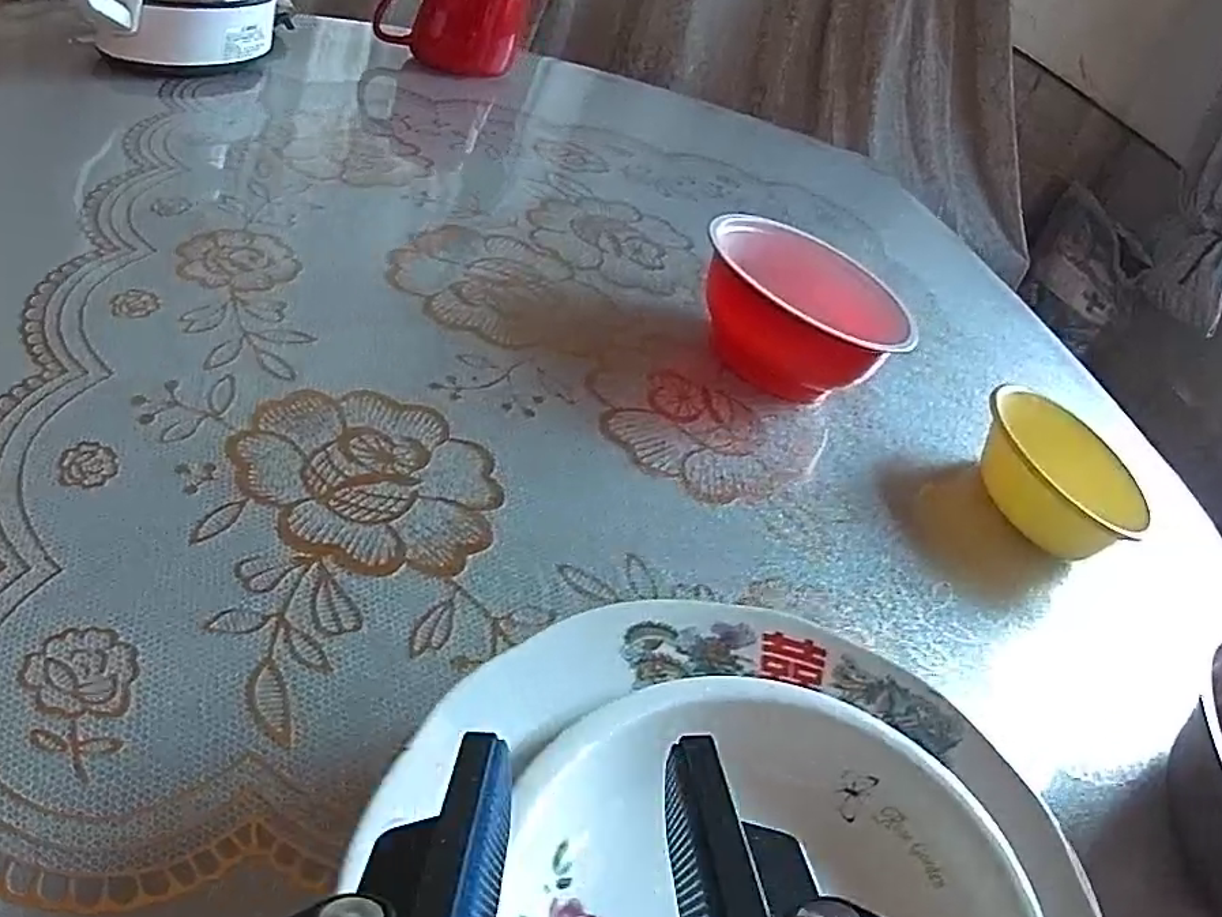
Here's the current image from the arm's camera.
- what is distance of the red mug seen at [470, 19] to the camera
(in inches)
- 22.4 inches or so.
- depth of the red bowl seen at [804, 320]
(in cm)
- It's roughly 34.7 centimetres from the lens.
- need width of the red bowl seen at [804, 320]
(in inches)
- Something like 3.6 inches.
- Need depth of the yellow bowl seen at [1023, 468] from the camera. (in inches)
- It's about 14.6 inches away.
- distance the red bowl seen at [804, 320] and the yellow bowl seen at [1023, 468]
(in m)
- It comes to 0.136 metres.
